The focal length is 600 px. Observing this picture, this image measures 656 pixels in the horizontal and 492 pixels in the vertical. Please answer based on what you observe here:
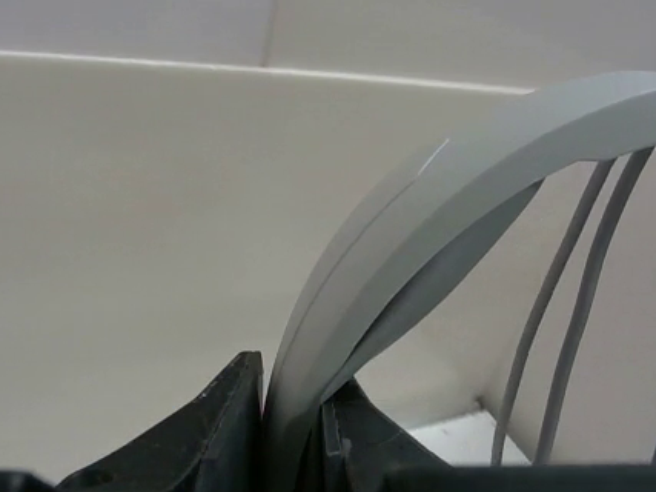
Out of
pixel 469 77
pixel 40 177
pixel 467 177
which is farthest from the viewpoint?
pixel 469 77

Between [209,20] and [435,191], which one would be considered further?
[209,20]

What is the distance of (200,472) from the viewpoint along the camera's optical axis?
2.88 inches

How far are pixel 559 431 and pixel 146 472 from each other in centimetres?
102.3

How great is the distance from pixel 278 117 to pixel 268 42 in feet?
0.22

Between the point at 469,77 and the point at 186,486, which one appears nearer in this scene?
the point at 186,486

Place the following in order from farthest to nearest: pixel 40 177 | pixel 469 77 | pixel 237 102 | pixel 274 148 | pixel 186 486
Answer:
pixel 469 77, pixel 274 148, pixel 237 102, pixel 40 177, pixel 186 486

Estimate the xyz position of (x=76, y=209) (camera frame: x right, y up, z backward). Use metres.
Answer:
(-0.217, 0.031, -0.519)

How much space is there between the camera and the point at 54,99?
46.7 cm

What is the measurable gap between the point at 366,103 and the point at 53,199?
1.001ft

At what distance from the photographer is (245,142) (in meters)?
0.57

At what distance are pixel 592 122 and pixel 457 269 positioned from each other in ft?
0.10

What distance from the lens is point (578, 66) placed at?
742 mm

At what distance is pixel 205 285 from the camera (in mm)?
632

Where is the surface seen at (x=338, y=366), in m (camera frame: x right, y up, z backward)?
(0.002, -0.021, -0.104)

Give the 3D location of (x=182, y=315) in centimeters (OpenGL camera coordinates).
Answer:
(-15.6, -7.5, -63.9)

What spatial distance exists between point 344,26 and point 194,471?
21.52 inches

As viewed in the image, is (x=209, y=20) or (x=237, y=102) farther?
(x=237, y=102)

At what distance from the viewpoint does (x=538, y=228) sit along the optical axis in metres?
0.88

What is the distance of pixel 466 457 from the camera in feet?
3.10

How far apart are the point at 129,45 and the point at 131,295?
0.24 metres

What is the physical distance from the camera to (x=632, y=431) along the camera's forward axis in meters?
0.86

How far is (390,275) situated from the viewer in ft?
0.32
